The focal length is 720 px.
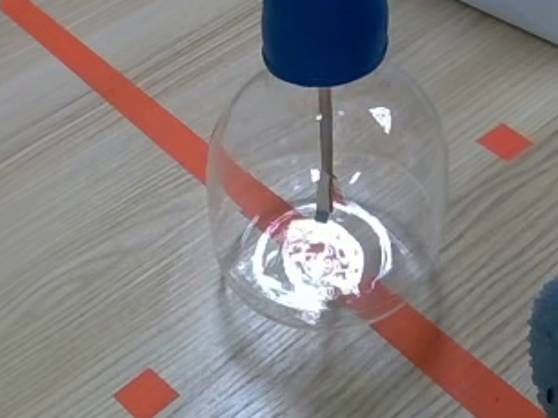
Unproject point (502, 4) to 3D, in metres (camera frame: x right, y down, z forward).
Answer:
(0.122, -0.112, 0.433)

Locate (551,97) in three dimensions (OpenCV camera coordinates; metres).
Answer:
(0.137, -0.055, 0.395)

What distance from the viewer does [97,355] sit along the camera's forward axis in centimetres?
29.7

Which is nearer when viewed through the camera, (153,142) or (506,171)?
(506,171)

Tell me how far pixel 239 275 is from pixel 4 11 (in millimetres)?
309

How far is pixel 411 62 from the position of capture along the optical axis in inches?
16.60

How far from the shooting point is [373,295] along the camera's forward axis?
0.908ft

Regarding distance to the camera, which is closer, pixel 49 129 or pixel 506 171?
pixel 506 171

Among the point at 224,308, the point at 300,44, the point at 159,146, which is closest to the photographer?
the point at 300,44

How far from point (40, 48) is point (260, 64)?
14.4 centimetres

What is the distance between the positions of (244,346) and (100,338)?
2.50 inches

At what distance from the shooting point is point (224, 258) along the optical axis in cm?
29.4

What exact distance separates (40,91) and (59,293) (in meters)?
0.157

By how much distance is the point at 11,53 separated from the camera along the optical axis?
0.454 m

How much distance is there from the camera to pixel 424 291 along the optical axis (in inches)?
12.39

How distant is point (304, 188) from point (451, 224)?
0.115 m

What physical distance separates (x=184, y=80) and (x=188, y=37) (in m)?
0.043

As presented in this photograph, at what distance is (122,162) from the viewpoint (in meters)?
0.379

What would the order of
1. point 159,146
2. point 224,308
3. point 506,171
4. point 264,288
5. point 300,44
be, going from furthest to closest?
point 159,146, point 506,171, point 224,308, point 264,288, point 300,44

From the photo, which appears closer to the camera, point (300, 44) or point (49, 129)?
point (300, 44)

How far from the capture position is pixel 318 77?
234mm

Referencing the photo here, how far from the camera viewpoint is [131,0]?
484 mm

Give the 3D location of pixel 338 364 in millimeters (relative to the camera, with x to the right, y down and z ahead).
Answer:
(24, 63, 291)
